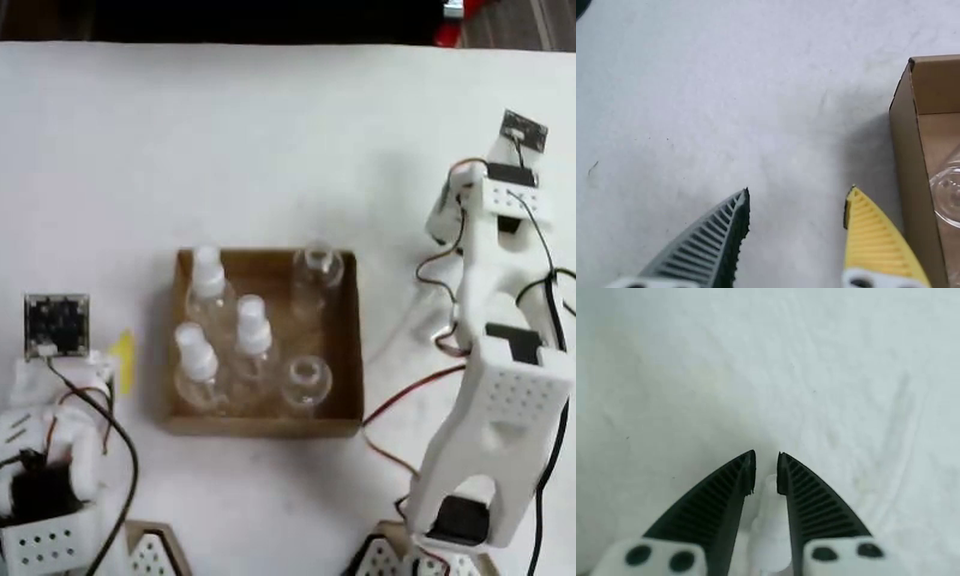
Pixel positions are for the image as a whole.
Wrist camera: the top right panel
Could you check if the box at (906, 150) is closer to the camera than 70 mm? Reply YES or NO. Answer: NO
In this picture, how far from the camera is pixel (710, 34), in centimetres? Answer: 27.0 cm
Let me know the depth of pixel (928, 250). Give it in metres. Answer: 0.125 m
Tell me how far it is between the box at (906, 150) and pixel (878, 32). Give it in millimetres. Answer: 134 mm
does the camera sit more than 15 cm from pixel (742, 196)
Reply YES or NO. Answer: NO
